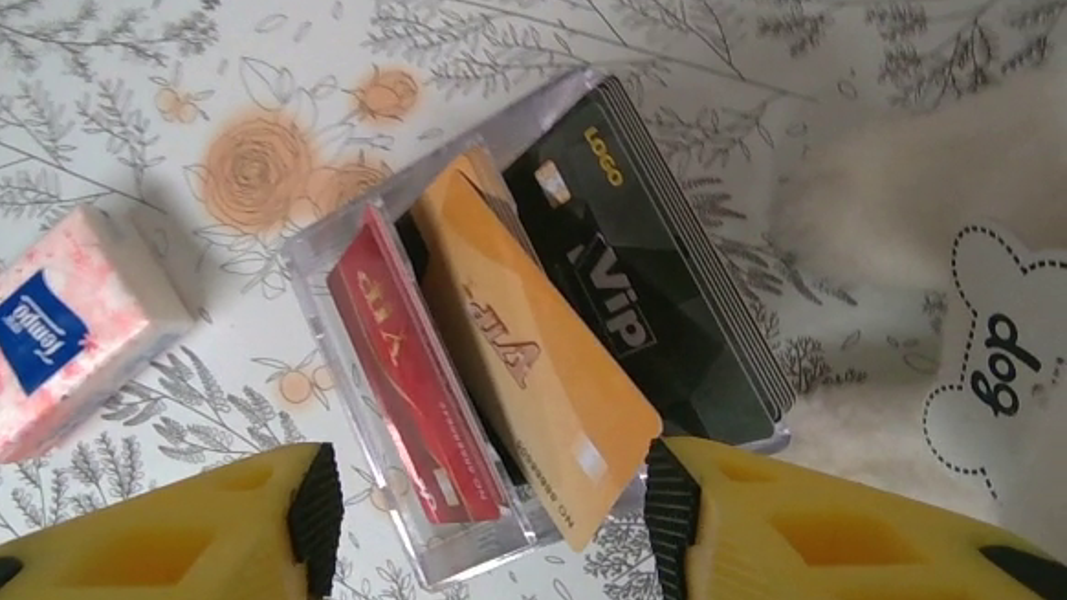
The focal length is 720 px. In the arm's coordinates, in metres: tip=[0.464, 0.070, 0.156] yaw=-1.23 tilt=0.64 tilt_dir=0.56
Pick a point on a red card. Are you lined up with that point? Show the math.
Red card: at (417, 393)
Where the gripper would land if it went straight down: (543, 409)
Offset right in the image ~ -0.038 m
Offset up in the image ~ 0.001 m
Image right, in the arm's axes = (cos(yaw), sin(yaw)) = (cos(-1.23), sin(-1.23)) = (0.334, -0.942)
Image up, in the arm's axes = (-sin(yaw), cos(yaw)) = (0.942, 0.334)
Move = offset right * image right + offset up * image up = -0.038 * (0.334, -0.942) + 0.001 * (0.942, 0.334) = (-0.012, 0.036) m
Target = tip + move = (0.464, 0.070) + (-0.012, 0.036) = (0.452, 0.106) m
Length of the move = sqrt((-0.012)**2 + 0.036**2) = 0.038 m
Lined up (within 0.02 m)? 0.038 >= 0.02, so no
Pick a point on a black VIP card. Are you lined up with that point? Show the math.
Black VIP card: at (629, 281)
Where the gripper would land if it went straight down: (543, 409)
Offset right in the image ~ 0.021 m
Offset up in the image ~ 0.030 m
Image right, in the arm's axes = (cos(yaw), sin(yaw)) = (cos(-1.23), sin(-1.23)) = (0.334, -0.942)
Image up, in the arm's axes = (-sin(yaw), cos(yaw)) = (0.942, 0.334)
Move = offset right * image right + offset up * image up = 0.021 * (0.334, -0.942) + 0.030 * (0.942, 0.334) = (0.035, -0.010) m
Target = tip + move = (0.464, 0.070) + (0.035, -0.010) = (0.499, 0.060) m
Length of the move = sqrt(0.035**2 + (-0.010)**2) = 0.036 m
Lined up (within 0.02 m)? 0.036 >= 0.02, so no
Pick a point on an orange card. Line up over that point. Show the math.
Orange card: at (525, 373)
Where the gripper would land if it went straight down: (543, 409)
Offset right in the image ~ -0.005 m
Offset up in the image ~ 0.008 m
Image right, in the arm's axes = (cos(yaw), sin(yaw)) = (cos(-1.23), sin(-1.23)) = (0.334, -0.942)
Image up, in the arm's axes = (-sin(yaw), cos(yaw)) = (0.942, 0.334)
Move = offset right * image right + offset up * image up = -0.005 * (0.334, -0.942) + 0.008 * (0.942, 0.334) = (0.006, 0.007) m
Target = tip + move = (0.464, 0.070) + (0.006, 0.007) = (0.470, 0.077) m
Length of the move = sqrt(0.006**2 + 0.007**2) = 0.009 m
Lined up already (within 0.02 m)? 0.009 < 0.02, so yes
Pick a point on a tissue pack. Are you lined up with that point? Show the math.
Tissue pack: at (57, 329)
Where the gripper would land if it went straight down: (543, 409)
Offset right in the image ~ -0.162 m
Offset up in the image ~ 0.020 m
Image right, in the arm's axes = (cos(yaw), sin(yaw)) = (cos(-1.23), sin(-1.23)) = (0.334, -0.942)
Image up, in the arm's axes = (-sin(yaw), cos(yaw)) = (0.942, 0.334)
Move = offset right * image right + offset up * image up = -0.162 * (0.334, -0.942) + 0.020 * (0.942, 0.334) = (-0.035, 0.159) m
Target = tip + move = (0.464, 0.070) + (-0.035, 0.159) = (0.429, 0.229) m
Length of the move = sqrt((-0.035)**2 + 0.159**2) = 0.163 m
Lined up (within 0.02 m)? 0.163 >= 0.02, so no
